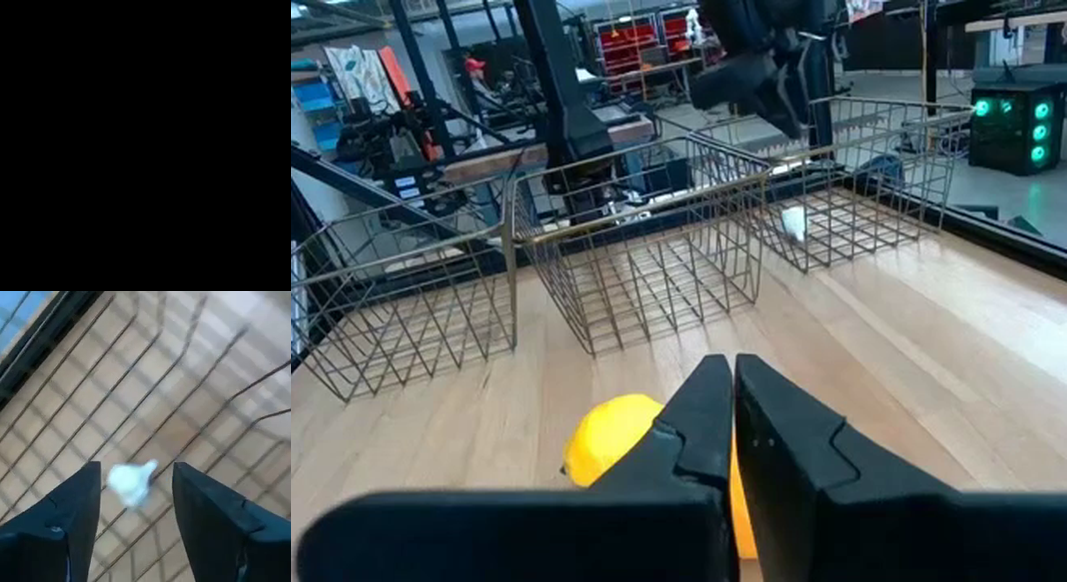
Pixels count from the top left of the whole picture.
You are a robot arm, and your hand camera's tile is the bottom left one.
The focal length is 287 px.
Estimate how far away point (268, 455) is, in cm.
21.7
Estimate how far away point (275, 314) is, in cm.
21.2
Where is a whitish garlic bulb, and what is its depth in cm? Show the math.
Location: (131, 483)
Edge pixels: (107, 483), (149, 483)
Span in pixels = 149 - 107 = 42 px
Physical span: about 3.4 cm
Depth = focal length * physical span / span in pixels = 287 * 3.4 / 42 = 23.2 cm
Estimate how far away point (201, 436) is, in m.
0.227
